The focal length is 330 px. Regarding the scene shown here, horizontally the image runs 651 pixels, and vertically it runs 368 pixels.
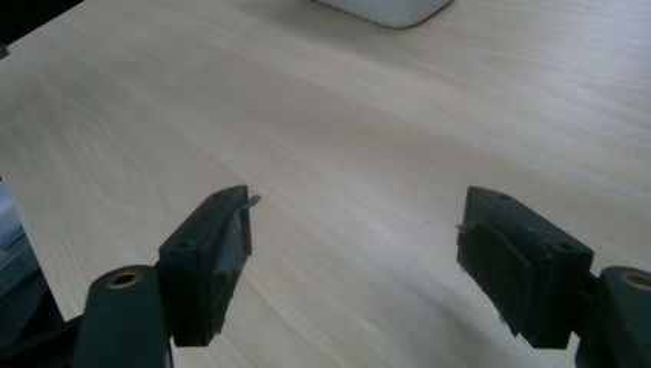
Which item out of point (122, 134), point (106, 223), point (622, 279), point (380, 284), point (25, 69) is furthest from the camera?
point (25, 69)

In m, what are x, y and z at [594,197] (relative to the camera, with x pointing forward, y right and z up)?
(0.138, 0.113, -0.006)

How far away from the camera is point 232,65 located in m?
0.264

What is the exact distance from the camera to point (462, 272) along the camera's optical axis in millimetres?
134

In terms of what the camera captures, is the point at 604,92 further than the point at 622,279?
Yes

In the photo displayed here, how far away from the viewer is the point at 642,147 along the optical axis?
0.476 ft

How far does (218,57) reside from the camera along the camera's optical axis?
0.276 m

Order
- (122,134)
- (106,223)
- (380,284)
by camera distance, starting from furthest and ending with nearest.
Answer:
1. (122,134)
2. (106,223)
3. (380,284)

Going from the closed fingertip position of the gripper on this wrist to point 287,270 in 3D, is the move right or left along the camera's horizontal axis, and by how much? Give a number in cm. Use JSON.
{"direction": "left", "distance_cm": 2.6}

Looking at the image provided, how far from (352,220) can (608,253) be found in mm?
101

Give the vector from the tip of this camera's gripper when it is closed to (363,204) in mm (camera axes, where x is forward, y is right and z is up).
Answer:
(51, 10, -4)

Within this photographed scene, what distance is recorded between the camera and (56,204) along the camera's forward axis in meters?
0.217

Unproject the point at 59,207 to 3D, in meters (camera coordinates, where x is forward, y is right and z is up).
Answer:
(0.215, -0.173, -0.016)

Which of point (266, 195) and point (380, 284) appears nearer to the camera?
point (380, 284)

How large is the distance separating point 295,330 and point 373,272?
1.59 inches

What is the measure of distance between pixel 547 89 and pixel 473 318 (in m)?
0.129

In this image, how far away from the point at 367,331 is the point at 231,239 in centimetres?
7.5

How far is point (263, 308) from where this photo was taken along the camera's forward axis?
145 mm

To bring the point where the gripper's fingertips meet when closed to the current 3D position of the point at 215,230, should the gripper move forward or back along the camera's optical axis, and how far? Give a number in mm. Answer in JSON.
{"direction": "back", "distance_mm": 37}

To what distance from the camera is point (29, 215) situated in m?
0.218

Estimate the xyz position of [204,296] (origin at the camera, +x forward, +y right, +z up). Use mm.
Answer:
(70, -25, -24)

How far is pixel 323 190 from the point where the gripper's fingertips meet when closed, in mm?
62

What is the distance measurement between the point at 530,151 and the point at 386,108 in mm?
78

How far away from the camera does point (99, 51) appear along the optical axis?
13.42 inches

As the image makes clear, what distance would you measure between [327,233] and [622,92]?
0.529ft

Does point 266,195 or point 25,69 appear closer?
point 266,195

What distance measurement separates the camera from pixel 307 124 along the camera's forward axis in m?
0.204
